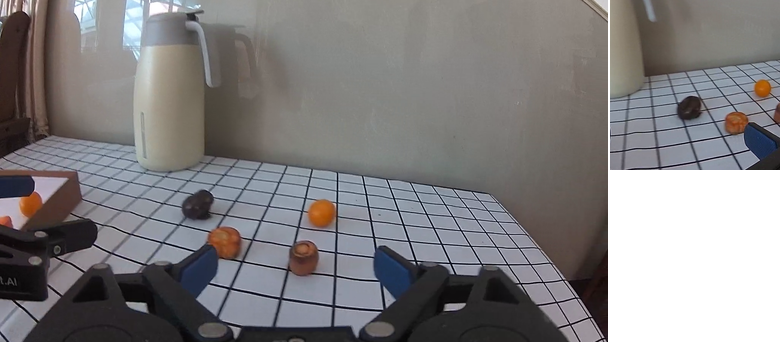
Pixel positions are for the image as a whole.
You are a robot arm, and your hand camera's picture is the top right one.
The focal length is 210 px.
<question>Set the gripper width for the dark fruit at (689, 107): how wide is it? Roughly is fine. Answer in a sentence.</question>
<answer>My estimate is 39 mm.</answer>
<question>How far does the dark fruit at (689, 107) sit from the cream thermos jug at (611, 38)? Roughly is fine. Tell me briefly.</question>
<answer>Roughly 199 mm.</answer>
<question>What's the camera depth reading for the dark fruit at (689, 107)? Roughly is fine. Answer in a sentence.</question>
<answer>It's roughly 326 mm from the lens.</answer>
